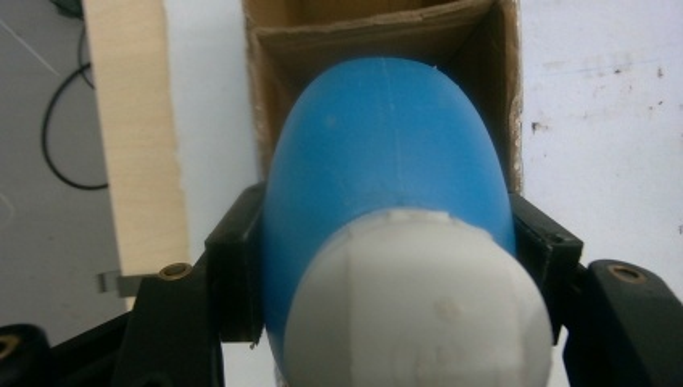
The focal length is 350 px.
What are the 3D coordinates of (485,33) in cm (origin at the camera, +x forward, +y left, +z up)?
(14.0, -5.8, 6.5)

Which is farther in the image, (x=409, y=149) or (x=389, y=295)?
(x=409, y=149)

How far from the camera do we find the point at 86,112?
3.301ft

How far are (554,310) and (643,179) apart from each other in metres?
0.287

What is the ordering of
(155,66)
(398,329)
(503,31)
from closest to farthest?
(398,329) → (503,31) → (155,66)

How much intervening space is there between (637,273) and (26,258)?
142.3cm

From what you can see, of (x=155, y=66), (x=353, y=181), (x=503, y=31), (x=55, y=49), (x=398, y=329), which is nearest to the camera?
(x=398, y=329)

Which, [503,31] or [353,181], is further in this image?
[503,31]

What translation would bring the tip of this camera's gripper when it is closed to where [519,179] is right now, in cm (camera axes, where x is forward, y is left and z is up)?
(1.7, -5.7, 1.3)

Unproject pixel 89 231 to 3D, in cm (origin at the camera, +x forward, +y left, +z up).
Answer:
(103.0, 75.0, -11.1)

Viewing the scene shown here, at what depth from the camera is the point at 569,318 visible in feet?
0.247

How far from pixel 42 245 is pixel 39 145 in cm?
29.9

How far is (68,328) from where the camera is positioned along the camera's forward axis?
106.5cm

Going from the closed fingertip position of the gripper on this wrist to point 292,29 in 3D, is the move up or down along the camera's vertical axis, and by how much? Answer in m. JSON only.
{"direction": "up", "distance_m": 0.068}

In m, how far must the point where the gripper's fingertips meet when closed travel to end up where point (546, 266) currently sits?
0.053

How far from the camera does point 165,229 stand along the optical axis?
330mm

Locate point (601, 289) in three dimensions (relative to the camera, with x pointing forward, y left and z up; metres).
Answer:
(0.067, -0.050, -0.018)

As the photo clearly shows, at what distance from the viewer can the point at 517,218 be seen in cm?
8.4

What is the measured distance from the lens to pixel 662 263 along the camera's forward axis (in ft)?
0.932

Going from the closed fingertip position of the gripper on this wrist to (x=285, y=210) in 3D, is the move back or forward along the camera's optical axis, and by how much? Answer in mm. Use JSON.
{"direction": "back", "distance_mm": 37}

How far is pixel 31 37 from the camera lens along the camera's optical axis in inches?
39.58

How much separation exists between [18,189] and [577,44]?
4.551ft

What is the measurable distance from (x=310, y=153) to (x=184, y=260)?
0.297 metres

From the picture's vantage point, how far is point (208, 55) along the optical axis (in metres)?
0.303

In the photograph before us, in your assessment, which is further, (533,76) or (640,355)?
(533,76)

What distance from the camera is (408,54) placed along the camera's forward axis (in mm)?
167

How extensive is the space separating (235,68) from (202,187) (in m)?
0.109
